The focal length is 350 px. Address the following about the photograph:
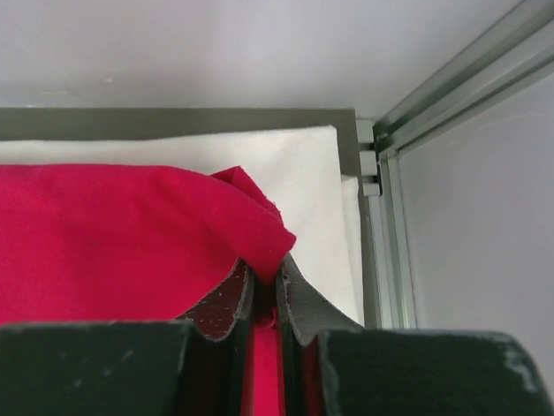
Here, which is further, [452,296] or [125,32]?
[452,296]

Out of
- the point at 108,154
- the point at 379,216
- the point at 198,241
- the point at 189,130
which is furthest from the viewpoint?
the point at 379,216

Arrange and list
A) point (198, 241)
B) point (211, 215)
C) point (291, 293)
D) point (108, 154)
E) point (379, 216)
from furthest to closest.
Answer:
point (379, 216)
point (108, 154)
point (198, 241)
point (211, 215)
point (291, 293)

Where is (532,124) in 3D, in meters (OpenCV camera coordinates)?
(0.149, -0.049, 0.201)

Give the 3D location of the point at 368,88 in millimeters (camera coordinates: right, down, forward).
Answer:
(70, -91, 263)

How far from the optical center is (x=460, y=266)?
0.264 metres

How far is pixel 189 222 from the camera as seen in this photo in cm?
16.4

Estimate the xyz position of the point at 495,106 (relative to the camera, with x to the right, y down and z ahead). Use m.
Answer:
(0.143, -0.067, 0.225)

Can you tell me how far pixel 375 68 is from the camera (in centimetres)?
23.4

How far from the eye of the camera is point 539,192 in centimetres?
19.8

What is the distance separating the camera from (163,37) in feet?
0.608

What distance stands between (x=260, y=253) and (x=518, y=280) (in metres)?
0.184

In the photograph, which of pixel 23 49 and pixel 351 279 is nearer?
pixel 23 49

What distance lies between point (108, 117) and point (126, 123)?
14mm

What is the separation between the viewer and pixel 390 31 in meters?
0.196

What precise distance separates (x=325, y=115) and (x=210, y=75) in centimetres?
10.2

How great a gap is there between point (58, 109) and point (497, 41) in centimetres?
29.0

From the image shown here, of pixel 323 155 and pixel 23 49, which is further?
pixel 323 155

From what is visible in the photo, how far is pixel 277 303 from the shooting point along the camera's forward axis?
91 mm

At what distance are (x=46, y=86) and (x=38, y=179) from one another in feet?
0.280

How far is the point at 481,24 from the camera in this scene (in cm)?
19.7

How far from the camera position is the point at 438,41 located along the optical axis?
21.1 centimetres

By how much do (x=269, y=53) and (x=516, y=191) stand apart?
17.4 centimetres
